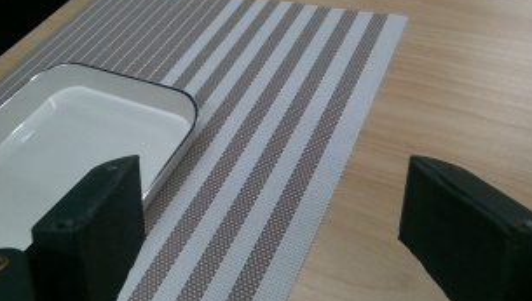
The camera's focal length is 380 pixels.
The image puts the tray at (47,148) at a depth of 9.9 inches.
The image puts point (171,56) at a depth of 11.8 inches.
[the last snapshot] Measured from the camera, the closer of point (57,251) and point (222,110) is point (57,251).
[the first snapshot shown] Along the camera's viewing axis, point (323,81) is 10.2 inches out.
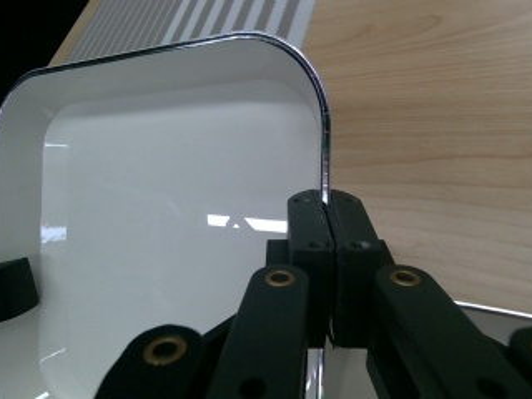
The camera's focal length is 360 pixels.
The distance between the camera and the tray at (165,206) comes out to 5.8 inches.
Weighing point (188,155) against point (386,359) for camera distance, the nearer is point (386,359).
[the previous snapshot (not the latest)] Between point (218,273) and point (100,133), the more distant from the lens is point (100,133).
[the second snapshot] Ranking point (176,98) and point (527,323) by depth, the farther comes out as point (176,98).
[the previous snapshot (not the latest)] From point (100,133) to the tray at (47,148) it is 1.5 inches.
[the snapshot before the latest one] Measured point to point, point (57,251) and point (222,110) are 7.9 inches apart.
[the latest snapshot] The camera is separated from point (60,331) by 6.5 inches.
